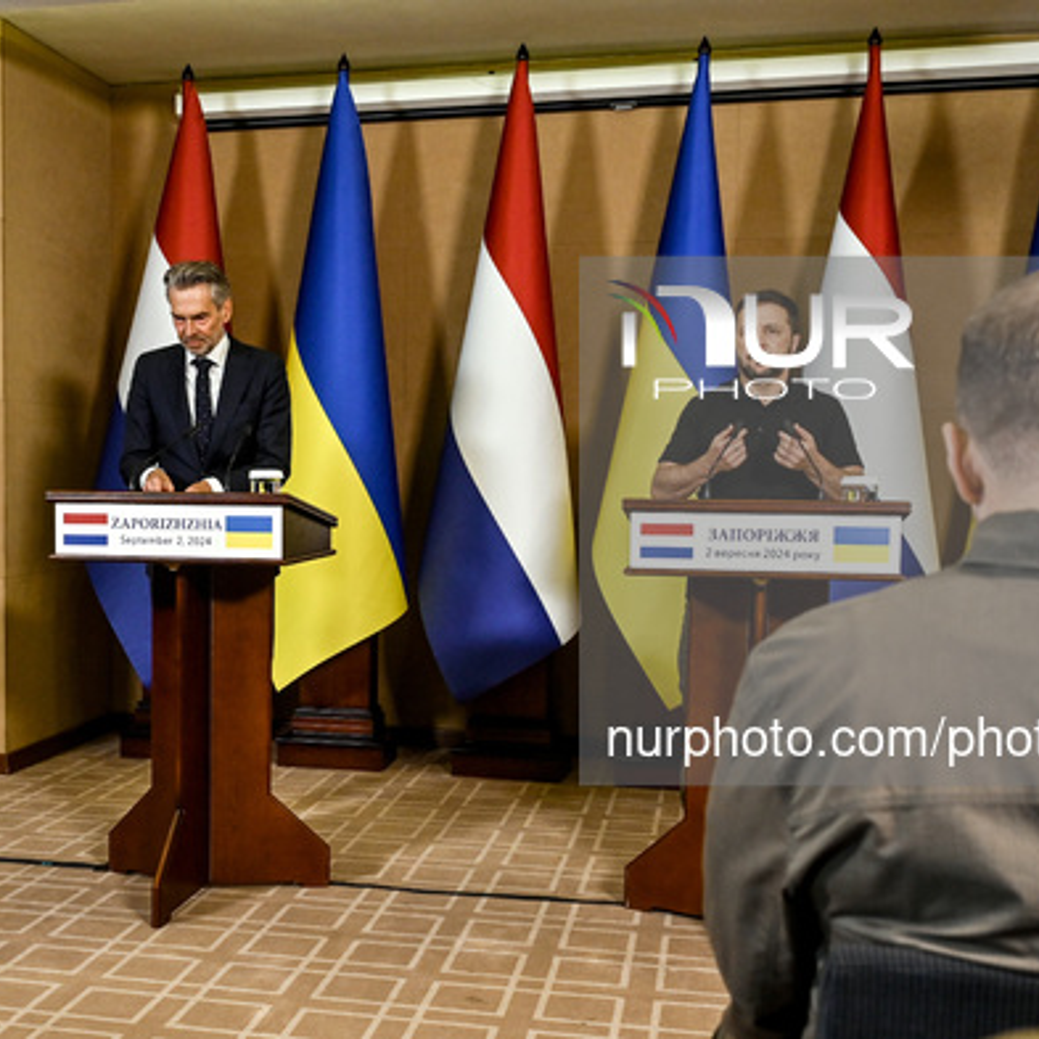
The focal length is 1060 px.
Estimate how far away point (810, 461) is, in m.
2.95
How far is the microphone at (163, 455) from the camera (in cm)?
294.2
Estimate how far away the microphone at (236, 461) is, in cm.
294.3
